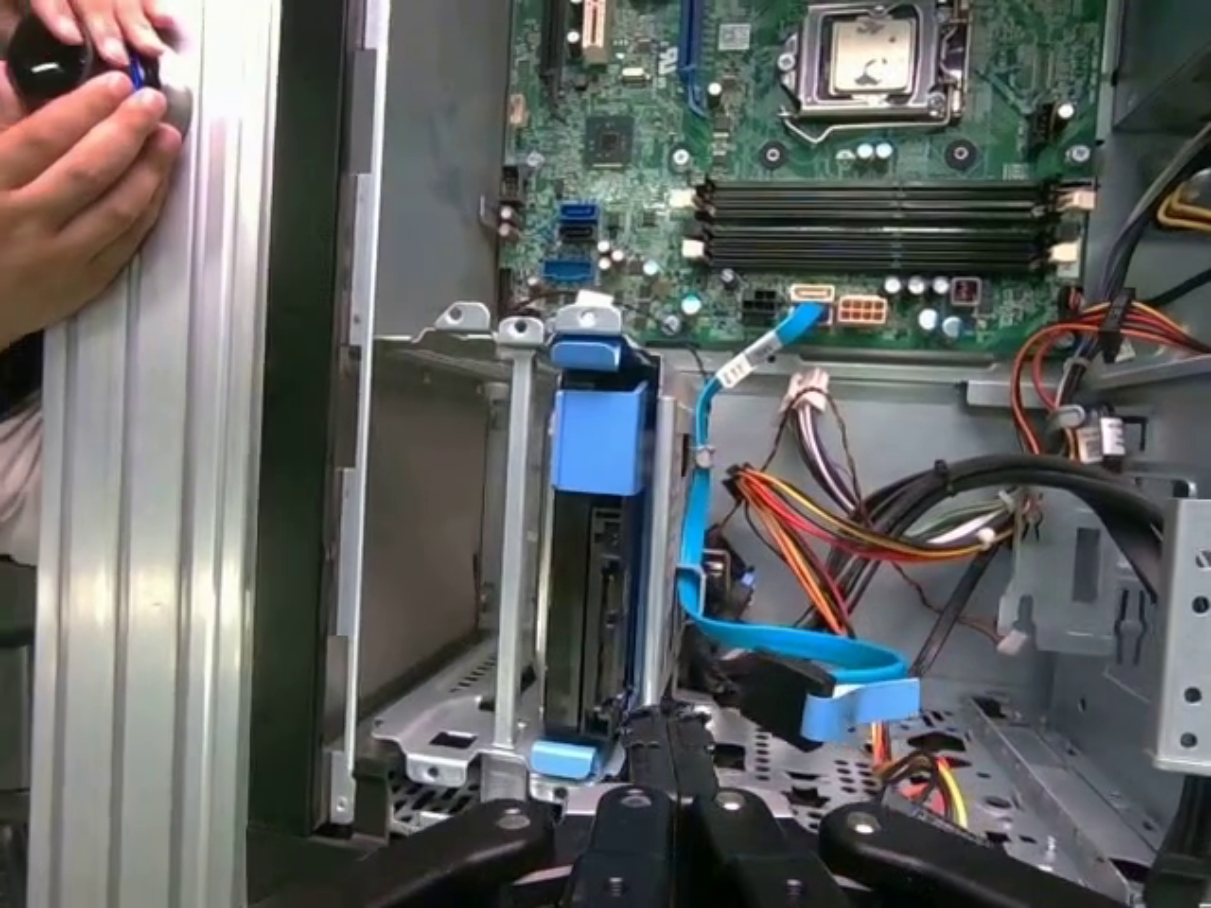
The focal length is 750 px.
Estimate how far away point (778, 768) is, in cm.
25.0
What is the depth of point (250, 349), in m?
0.39
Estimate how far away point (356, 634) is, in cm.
19.9
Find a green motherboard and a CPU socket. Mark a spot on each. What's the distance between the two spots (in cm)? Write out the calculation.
Green motherboard: at (687, 133), depth: about 32.8 cm
CPU socket: at (867, 65), depth: about 30.7 cm
Offset in the image plane: about 7.5 cm
Depth offset = 32.8 - 30.7 = 2.1 cm
Total distance = sqrt(offset in the image plane^2 + depth offset^2) = sqrt(7.5^2 + 2.1^2) = 7.8 cm
